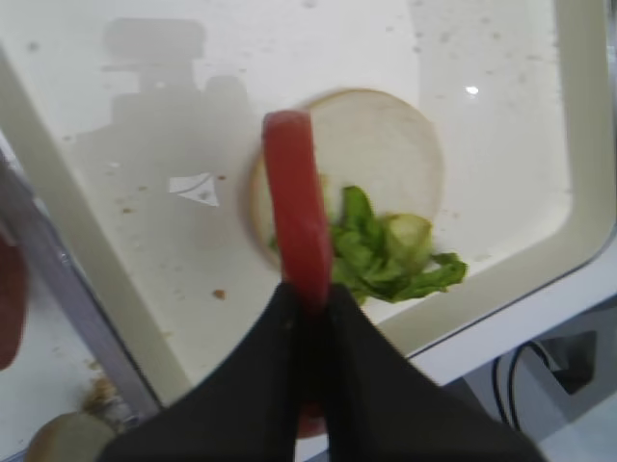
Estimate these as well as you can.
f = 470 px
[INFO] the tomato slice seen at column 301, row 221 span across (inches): 0.4
